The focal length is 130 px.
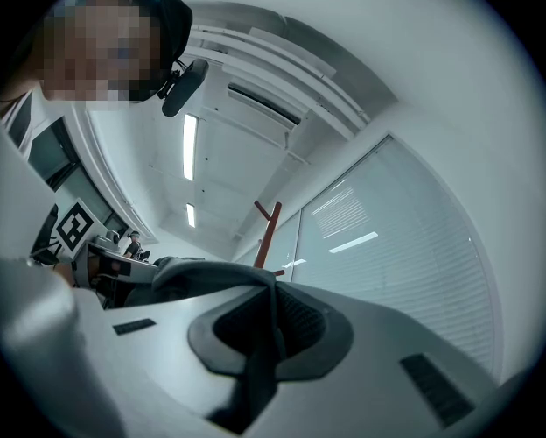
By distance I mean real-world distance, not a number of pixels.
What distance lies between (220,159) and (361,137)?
215.9 centimetres

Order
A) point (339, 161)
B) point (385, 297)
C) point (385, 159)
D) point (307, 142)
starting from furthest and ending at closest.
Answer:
point (307, 142)
point (339, 161)
point (385, 159)
point (385, 297)

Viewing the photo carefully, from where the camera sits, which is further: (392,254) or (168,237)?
(168,237)

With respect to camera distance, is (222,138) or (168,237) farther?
(168,237)

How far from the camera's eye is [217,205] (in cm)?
318.9

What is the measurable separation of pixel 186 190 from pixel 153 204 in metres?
1.126

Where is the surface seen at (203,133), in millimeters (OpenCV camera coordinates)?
(-1136, -1389, 1796)

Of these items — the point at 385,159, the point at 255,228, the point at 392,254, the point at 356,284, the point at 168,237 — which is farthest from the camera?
the point at 168,237

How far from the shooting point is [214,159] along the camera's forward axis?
2.179 m

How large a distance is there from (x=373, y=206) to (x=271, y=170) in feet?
5.925

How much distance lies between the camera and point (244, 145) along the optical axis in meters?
1.897

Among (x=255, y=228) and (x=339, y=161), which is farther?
(x=255, y=228)

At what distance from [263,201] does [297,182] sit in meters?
1.118

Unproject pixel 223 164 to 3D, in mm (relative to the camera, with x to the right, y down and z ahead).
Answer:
(-900, -994, 2228)

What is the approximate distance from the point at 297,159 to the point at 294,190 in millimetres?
558

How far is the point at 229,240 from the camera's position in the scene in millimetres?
4565

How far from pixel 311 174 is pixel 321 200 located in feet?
1.670

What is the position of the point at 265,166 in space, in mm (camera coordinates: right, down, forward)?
(-124, -879, 2106)

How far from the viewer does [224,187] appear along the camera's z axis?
8.716ft

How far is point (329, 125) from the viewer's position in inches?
55.74

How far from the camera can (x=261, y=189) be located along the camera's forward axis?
251.1 centimetres

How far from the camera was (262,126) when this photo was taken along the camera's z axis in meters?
1.617

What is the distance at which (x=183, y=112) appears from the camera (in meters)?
1.498
